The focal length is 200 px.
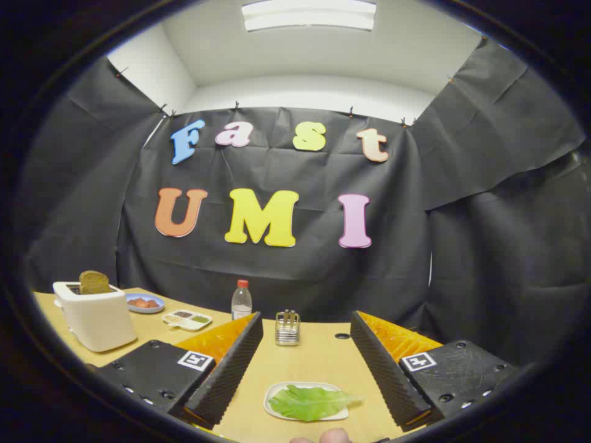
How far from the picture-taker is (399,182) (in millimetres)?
980

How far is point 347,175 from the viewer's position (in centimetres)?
101.5

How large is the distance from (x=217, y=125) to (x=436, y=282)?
1666mm

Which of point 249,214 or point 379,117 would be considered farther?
point 379,117

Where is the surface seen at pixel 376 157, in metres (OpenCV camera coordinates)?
(0.458, -0.427, 1.023)

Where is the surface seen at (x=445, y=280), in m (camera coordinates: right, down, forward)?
(0.714, 0.326, 0.710)

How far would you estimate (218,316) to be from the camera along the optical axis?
69.0 centimetres

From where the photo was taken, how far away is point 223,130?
1.082 metres

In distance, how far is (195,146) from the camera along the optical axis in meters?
1.043

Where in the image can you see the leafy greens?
(311, 402)

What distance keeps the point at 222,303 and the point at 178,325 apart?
379 mm

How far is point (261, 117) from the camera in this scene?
1.107 m

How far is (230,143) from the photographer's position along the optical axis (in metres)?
1.060

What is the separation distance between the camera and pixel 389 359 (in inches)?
2.47

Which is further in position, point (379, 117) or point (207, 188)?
point (379, 117)

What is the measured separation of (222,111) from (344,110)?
855 millimetres

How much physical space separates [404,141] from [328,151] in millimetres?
509

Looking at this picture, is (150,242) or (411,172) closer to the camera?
(150,242)
